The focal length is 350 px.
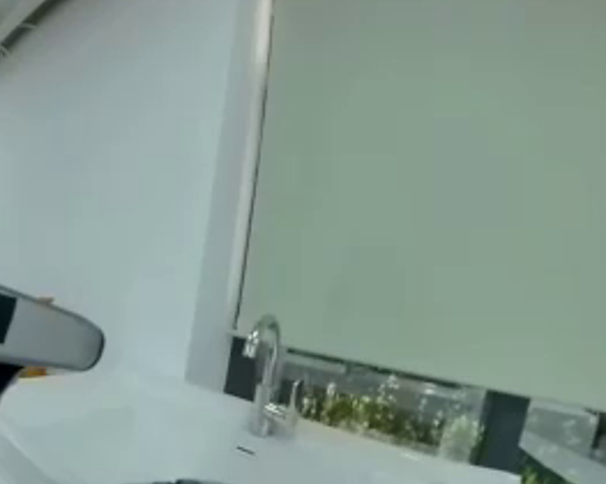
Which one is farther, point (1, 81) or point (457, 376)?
point (1, 81)

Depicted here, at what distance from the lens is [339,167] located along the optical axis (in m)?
0.99

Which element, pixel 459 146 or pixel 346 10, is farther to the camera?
pixel 346 10

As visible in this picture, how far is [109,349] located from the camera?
2.921 feet

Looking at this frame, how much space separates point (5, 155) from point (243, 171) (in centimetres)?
142.9

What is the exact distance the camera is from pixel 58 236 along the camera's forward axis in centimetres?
108.7

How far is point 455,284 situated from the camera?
0.83 m

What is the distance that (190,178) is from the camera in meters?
0.93

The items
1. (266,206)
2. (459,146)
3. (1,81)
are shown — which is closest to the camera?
(459,146)

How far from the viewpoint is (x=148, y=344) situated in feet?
2.79

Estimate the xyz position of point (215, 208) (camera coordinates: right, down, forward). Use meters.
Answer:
(-0.225, -0.093, 0.910)

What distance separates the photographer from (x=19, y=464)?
0.29 m

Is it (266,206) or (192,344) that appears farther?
(266,206)

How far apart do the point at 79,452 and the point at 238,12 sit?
4.036 feet

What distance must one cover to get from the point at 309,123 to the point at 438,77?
0.37 meters

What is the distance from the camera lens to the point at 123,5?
1.26 metres

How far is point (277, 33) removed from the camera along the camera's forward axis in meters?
1.15

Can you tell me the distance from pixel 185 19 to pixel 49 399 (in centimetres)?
124.2

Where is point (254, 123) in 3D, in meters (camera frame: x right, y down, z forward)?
(-0.136, -0.371, 1.086)

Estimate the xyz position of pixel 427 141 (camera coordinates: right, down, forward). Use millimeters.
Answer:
(319, -254, 924)

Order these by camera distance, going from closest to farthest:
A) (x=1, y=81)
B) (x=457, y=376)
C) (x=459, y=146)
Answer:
(x=457, y=376)
(x=459, y=146)
(x=1, y=81)

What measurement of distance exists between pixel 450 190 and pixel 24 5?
2.41 meters

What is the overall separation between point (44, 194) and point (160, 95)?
668 millimetres
